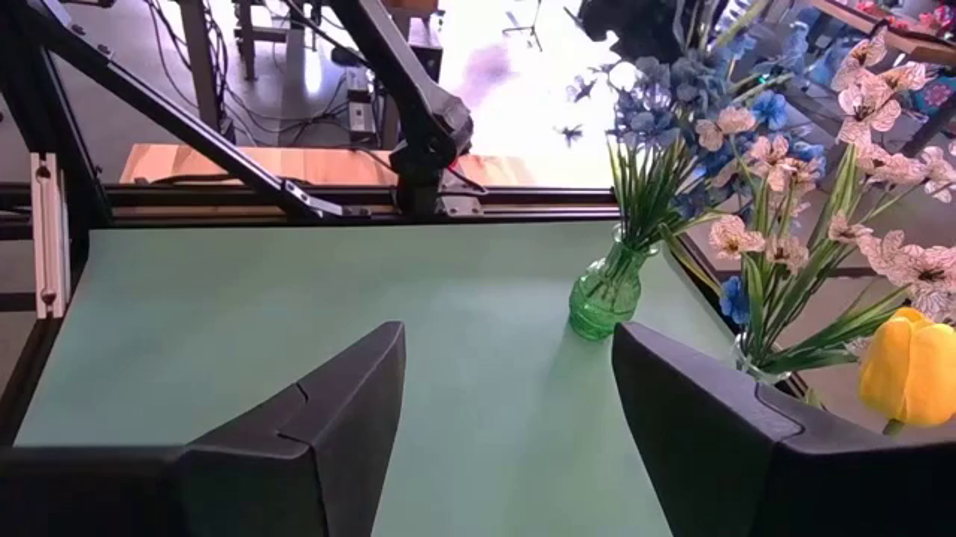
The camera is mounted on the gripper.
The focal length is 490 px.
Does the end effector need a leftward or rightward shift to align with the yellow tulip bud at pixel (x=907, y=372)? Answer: right
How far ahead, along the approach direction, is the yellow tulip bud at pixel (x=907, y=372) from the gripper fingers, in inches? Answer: 2.4 inches
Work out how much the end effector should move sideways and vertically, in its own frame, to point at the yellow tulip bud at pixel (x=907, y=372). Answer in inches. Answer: 6.0 inches to the right and 1.8 inches down
